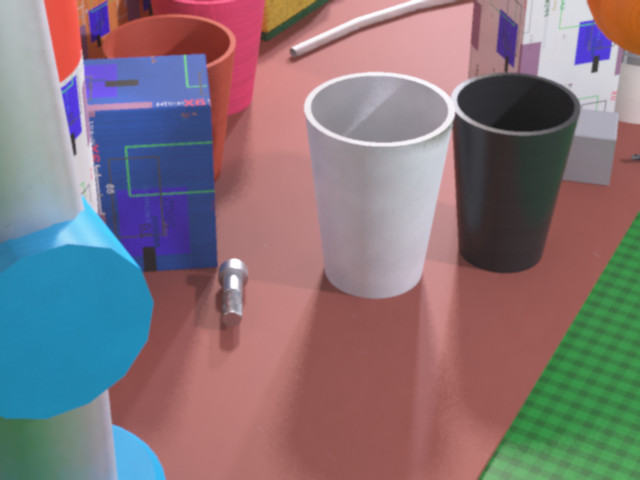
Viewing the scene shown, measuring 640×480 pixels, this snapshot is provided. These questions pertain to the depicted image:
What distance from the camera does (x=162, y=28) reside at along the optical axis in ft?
2.56

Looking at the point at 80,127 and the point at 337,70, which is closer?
the point at 80,127

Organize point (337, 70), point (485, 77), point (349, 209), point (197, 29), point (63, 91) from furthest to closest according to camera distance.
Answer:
point (337, 70) → point (197, 29) → point (485, 77) → point (349, 209) → point (63, 91)

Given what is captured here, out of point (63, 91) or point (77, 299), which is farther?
point (63, 91)

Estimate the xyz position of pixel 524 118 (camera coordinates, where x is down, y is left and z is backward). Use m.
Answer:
(-0.065, -0.109, -0.719)

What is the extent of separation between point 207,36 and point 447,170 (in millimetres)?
162

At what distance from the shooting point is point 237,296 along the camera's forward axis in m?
0.68

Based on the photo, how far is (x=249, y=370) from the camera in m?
0.65

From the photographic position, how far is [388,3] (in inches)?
39.10

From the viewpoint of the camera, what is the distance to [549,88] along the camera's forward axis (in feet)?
2.31

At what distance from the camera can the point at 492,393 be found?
0.64 meters

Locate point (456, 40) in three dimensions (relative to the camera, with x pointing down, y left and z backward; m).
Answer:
(-0.140, -0.095, -0.944)

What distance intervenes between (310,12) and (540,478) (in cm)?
47.7

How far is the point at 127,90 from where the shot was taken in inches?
26.56

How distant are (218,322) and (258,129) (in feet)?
0.64

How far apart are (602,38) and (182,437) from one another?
1.205 feet

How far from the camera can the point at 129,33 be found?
772 millimetres
